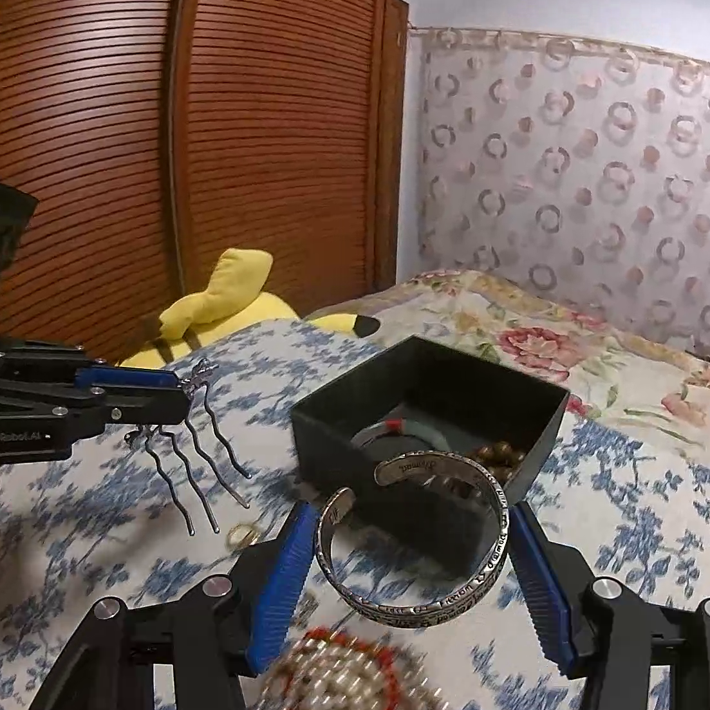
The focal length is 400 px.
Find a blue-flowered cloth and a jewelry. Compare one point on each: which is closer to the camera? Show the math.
Blue-flowered cloth: pixel (86, 527), depth ≈ 19.6 cm
Jewelry: pixel (412, 428), depth ≈ 28.5 cm
Compare the depths: 19.6 < 28.5
Answer: blue-flowered cloth
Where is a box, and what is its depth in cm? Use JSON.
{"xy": [479, 402], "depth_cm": 28.6}
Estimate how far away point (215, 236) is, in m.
0.80
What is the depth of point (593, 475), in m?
0.26
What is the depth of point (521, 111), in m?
1.54
